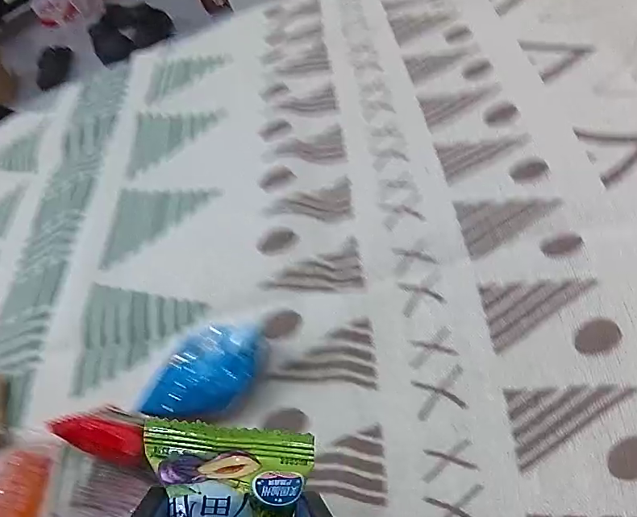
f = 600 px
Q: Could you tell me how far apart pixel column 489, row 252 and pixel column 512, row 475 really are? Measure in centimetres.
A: It's about 9.3 centimetres.
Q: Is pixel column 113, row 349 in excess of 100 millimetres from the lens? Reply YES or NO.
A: YES.
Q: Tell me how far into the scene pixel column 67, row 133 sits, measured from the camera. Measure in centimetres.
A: I'd say 45.9 centimetres.
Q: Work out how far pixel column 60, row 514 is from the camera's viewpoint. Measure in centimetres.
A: Its depth is about 21.0 centimetres.
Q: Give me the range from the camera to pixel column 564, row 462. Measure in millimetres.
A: That's 170 millimetres.
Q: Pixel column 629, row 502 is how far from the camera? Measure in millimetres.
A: It's about 153 millimetres away.
